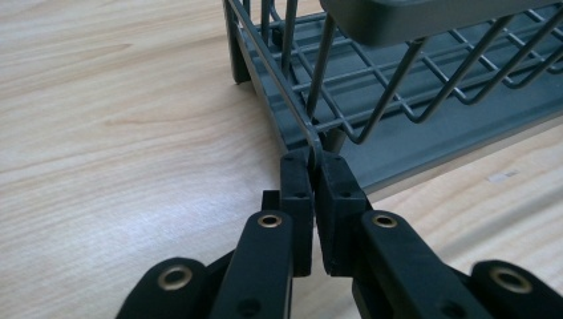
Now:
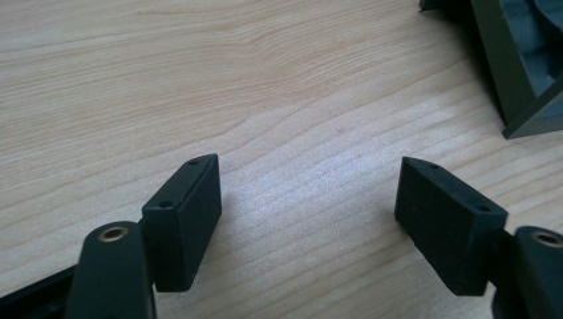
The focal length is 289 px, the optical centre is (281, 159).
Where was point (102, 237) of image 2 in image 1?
on the gripper
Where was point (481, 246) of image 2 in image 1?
on the gripper
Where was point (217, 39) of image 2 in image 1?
[196, 156]
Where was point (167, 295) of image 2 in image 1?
out of view
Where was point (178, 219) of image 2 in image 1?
on the gripper
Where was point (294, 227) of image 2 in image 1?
out of view
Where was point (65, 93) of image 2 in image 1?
[28, 241]
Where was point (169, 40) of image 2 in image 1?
[143, 160]
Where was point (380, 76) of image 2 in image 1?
hidden
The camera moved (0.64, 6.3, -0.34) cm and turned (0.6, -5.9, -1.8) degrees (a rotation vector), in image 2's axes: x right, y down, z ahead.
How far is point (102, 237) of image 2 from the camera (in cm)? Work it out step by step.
In image 1: it moves with the camera, so can't triangulate
Estimated depth: about 6.1 cm
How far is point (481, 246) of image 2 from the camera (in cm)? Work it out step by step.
In image 1: it moves with the camera, so can't triangulate
Estimated depth: about 6.2 cm
